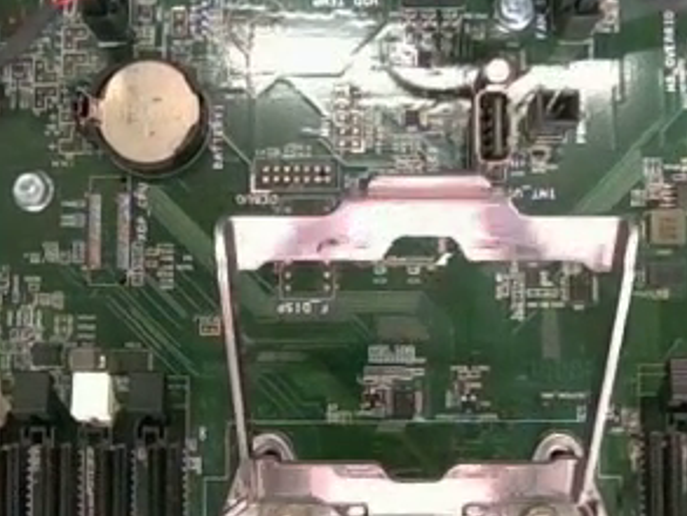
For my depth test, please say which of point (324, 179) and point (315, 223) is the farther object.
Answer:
Point (324, 179).
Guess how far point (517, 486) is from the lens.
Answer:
17.1 centimetres.
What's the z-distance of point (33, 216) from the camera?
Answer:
18.5 centimetres.
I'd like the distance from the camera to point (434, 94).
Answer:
18.5 centimetres.
